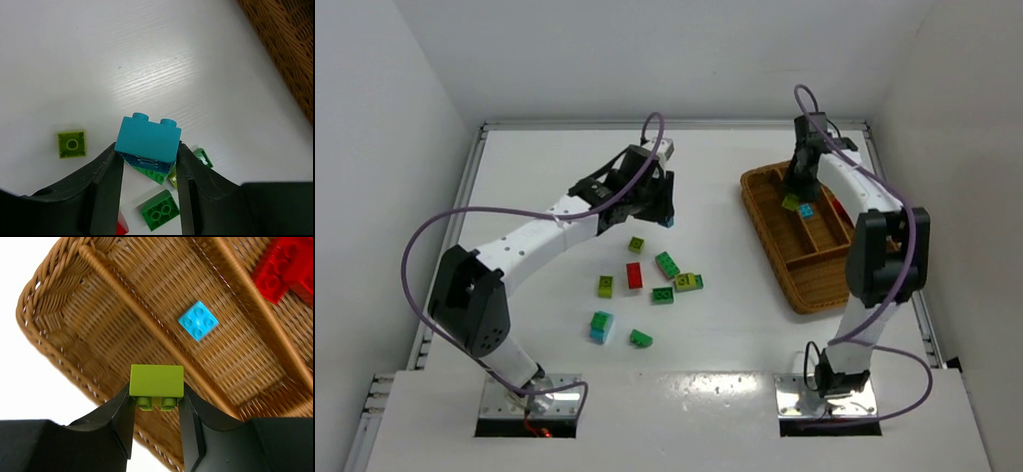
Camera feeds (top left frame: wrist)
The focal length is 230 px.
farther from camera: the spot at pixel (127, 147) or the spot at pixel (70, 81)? The spot at pixel (70, 81).
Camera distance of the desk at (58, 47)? 285 mm.
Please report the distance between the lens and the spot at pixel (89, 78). 296 mm.
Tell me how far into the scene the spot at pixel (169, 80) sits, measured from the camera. 318 mm.
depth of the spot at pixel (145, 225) 327 mm.
